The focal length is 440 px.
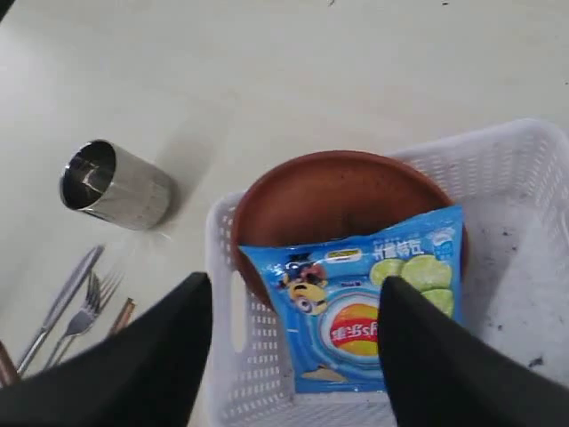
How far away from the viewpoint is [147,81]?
514 millimetres

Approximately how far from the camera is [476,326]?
0.290 meters

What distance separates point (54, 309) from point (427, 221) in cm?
39.5

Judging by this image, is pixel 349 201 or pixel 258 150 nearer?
pixel 349 201

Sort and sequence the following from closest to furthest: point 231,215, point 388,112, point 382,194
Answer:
point 382,194
point 231,215
point 388,112

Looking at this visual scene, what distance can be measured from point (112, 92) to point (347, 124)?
1.013 ft

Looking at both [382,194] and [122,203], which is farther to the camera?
[122,203]

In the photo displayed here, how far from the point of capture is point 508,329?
283 millimetres

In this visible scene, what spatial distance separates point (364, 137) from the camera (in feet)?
1.218

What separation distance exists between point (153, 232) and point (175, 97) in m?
0.154

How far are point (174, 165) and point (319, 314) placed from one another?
0.826ft

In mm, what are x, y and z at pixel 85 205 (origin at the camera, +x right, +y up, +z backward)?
(-174, -7, -389)

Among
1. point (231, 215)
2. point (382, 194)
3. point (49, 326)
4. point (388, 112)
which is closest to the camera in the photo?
point (382, 194)

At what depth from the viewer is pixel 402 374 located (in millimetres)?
99

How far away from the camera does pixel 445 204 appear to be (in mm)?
245

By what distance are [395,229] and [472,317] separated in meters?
0.104

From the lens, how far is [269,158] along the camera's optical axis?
1.329 ft

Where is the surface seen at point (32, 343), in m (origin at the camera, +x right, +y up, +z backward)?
(-0.256, -0.150, -0.451)

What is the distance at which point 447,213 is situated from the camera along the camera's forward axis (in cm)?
23.2

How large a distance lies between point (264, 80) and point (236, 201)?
18.1 centimetres

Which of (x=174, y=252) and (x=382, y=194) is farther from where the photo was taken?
(x=174, y=252)

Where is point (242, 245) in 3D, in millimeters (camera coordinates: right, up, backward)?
(-27, -32, -287)

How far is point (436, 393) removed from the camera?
0.257 feet
